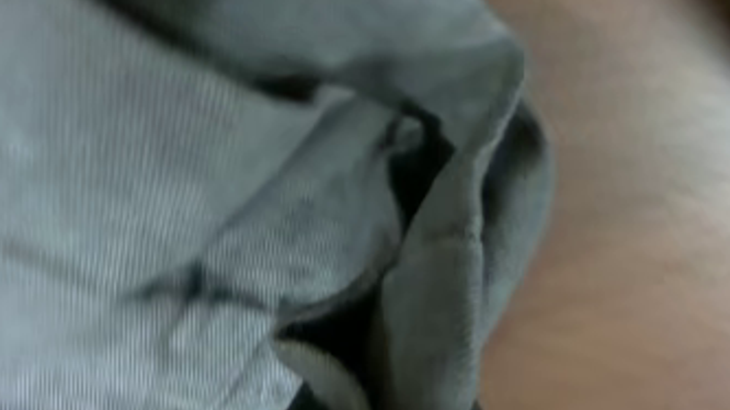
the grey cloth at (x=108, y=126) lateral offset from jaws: left by 3.4 centimeters
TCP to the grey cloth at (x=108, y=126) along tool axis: 0.9 centimeters
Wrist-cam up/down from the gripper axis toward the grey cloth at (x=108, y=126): up
